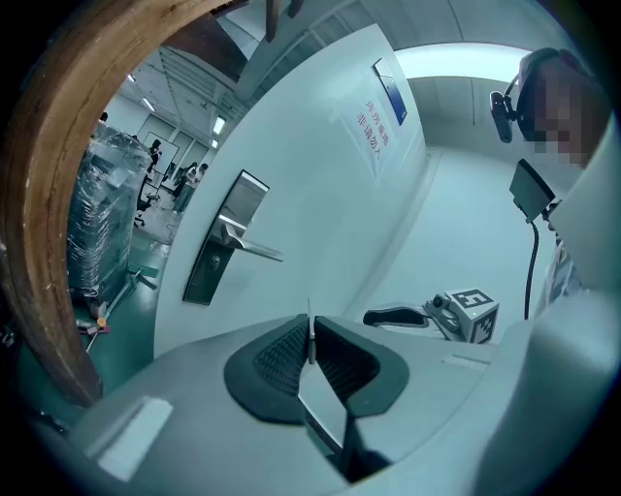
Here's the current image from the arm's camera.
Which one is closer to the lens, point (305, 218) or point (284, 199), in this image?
point (284, 199)

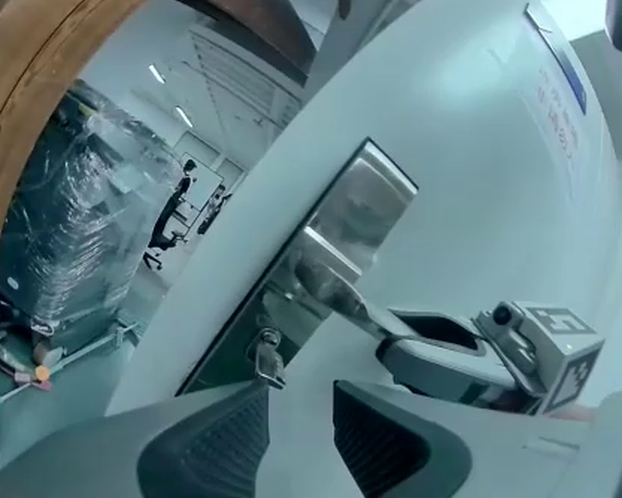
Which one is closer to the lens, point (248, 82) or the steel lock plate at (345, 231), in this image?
the steel lock plate at (345, 231)

